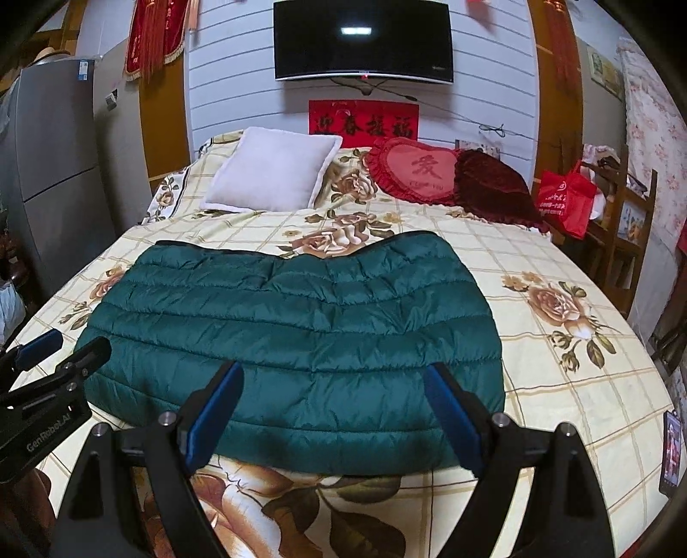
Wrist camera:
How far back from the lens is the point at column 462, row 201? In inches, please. 35.8 inches
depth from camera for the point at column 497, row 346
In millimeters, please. 191 millimeters
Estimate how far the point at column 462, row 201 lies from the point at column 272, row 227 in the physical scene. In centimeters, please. 74.5 centimeters
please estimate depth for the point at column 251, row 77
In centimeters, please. 86.9 centimeters
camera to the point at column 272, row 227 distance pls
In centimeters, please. 65.3 centimeters
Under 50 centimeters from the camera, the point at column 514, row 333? yes
